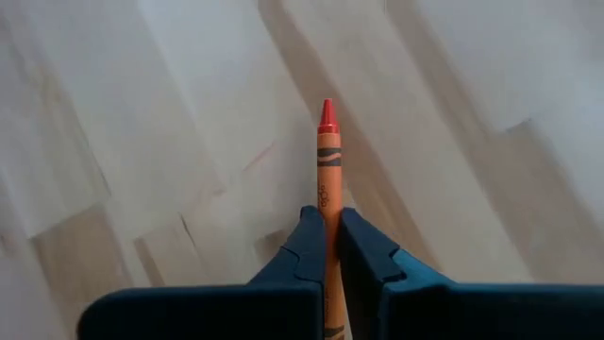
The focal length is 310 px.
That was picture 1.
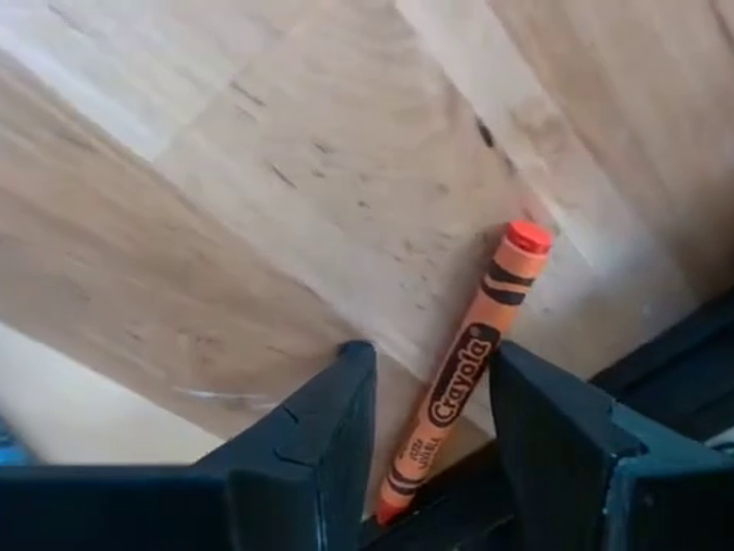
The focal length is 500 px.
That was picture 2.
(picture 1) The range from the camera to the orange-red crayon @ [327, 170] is 10.3 centimeters.
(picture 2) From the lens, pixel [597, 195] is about 8.6 centimeters away.
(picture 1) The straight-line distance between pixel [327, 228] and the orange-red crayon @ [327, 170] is 2.2 centimeters.
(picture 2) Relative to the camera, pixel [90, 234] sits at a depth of 8.4 centimeters.
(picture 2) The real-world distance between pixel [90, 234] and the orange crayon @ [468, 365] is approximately 7.3 centimeters.
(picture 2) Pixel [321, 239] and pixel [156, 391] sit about 4.9 centimeters from each other.
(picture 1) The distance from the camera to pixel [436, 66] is 11.6 centimeters.
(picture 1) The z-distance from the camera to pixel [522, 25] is 11.3 centimeters.
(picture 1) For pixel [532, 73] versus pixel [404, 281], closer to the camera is pixel [404, 281].
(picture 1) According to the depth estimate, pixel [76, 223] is 13.1 centimeters from the camera.
